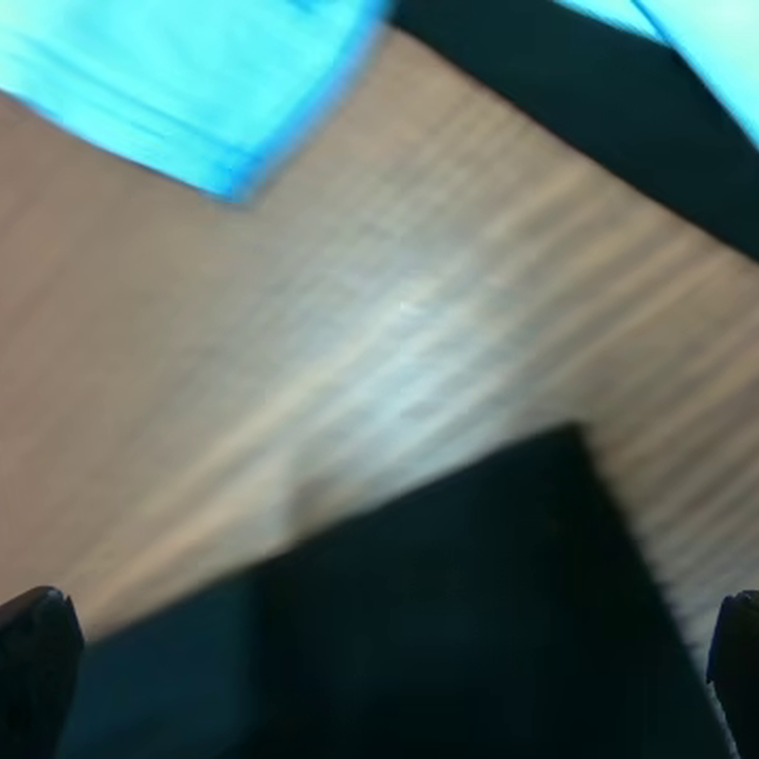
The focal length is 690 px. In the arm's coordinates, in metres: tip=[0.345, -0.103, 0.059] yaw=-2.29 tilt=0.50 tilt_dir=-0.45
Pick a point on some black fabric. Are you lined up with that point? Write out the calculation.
Black fabric: pixel (591, 76)
Going straight down, the gripper lands at: (435, 538)
Gap right in the picture: about 0.035 m
Gap up in the picture: about 0.105 m
Picture right, in the arm's axes = (cos(yaw), sin(yaw)) = (cos(-2.29), sin(-2.29)) = (-0.659, -0.752)
Picture up, in the arm's axes = (-sin(yaw), cos(yaw)) = (0.752, -0.659)
Move = gap right * picture right + gap up * picture up = 0.035 * (-0.659, -0.752) + 0.105 * (0.752, -0.659) = (0.056, -0.096) m
Goal = tip + move = (0.345, -0.103) + (0.056, -0.096) = (0.401, -0.199) m
Length of the move = sqrt(0.056^2 + (-0.096)^2) = 0.111 m
Lined up (within 0.02 m)? 0.111 >= 0.02, so no
